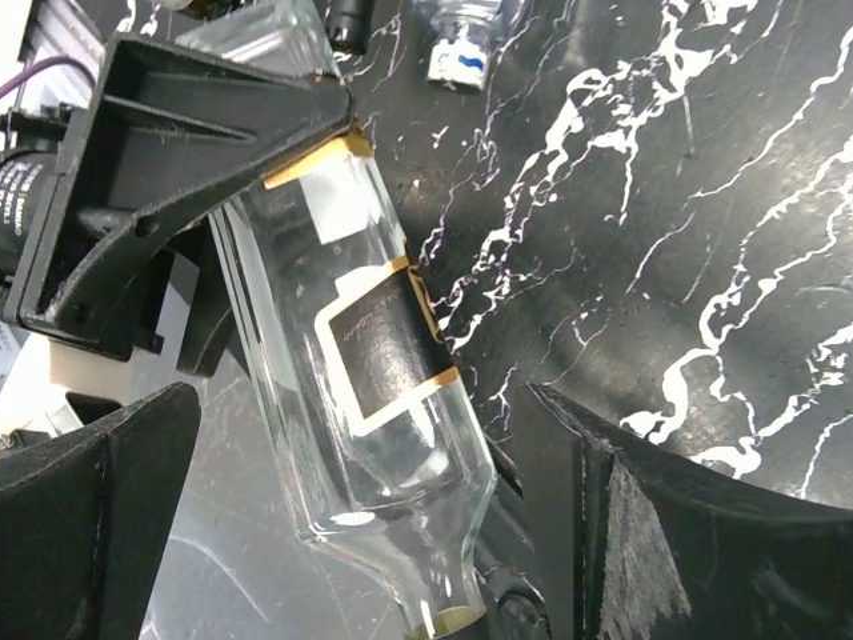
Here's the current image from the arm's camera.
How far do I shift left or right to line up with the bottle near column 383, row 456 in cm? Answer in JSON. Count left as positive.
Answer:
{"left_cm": -0.7}
